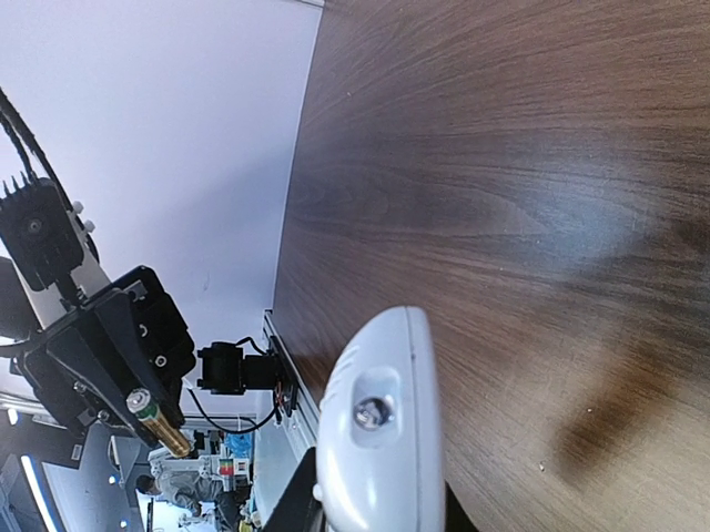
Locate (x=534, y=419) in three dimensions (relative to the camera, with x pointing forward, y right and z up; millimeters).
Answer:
(168, 89, -80)

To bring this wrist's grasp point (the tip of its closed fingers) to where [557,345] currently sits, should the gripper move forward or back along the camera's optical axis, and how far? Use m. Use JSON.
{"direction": "forward", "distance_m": 0.070}

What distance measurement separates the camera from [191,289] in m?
0.76

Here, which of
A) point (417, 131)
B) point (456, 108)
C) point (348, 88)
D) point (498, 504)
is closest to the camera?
point (498, 504)

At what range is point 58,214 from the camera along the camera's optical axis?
137 mm

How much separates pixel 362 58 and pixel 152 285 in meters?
0.38

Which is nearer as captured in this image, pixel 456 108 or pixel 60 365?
pixel 60 365

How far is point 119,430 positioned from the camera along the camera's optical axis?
0.15 m

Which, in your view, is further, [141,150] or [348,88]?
[141,150]

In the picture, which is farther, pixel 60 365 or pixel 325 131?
pixel 325 131

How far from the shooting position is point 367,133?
39.4 cm

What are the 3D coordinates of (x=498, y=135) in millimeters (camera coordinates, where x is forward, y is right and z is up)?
(210, 84, 78)

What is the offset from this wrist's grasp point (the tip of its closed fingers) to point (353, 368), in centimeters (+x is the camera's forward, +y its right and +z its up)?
(-3.4, -0.3, 3.8)

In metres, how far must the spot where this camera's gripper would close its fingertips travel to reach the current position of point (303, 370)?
0.46

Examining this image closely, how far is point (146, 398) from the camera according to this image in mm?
124

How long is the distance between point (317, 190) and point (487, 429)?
42.8 centimetres

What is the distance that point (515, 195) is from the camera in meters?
0.20

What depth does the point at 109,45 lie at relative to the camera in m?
0.58

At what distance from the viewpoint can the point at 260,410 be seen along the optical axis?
81.6cm

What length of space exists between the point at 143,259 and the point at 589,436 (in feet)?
2.63

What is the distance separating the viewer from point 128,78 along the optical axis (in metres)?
0.61

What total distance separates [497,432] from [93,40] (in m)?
0.94

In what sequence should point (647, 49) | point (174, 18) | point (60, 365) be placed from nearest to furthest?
point (647, 49)
point (60, 365)
point (174, 18)

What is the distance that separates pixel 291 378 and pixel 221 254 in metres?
0.33

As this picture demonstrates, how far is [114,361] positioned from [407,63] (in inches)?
13.18

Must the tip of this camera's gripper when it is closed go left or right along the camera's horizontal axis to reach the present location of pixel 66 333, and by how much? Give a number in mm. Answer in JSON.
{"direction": "left", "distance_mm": 144}

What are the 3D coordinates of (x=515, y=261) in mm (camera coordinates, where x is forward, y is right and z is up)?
(194, 84, 2)
